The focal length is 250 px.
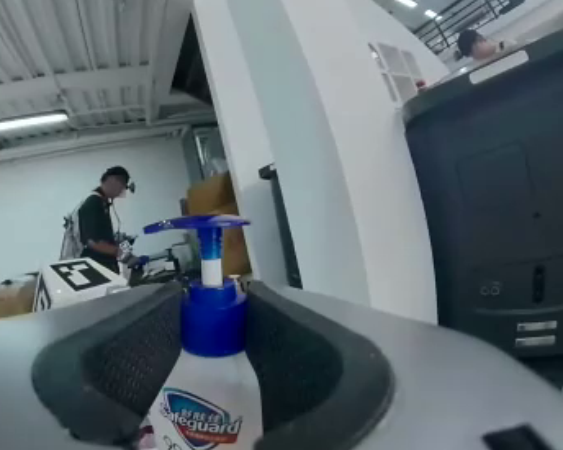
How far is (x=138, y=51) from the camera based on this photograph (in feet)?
5.76

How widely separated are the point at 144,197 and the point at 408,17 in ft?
20.51

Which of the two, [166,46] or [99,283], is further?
[166,46]

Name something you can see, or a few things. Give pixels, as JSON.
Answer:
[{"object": "blue pump", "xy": [215, 377]}, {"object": "blue shield-shaped label", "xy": [197, 419]}]

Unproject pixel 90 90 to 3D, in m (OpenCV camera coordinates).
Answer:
(-2.201, -1.512, 2.028)

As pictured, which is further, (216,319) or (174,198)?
(174,198)

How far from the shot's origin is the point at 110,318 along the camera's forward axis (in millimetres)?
69

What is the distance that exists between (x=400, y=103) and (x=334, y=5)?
1608 millimetres

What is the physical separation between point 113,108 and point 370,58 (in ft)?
11.07

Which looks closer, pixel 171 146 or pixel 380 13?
pixel 380 13

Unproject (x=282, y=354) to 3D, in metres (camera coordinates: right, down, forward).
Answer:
(0.002, 0.049, 0.095)

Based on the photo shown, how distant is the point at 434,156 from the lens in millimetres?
566

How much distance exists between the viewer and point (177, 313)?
106mm

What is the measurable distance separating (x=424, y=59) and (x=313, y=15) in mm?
3028

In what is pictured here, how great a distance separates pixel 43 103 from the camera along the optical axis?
181.3 centimetres

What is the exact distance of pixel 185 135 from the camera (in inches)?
88.64

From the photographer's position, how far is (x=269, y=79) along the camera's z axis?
512mm

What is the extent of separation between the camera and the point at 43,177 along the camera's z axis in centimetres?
242.7
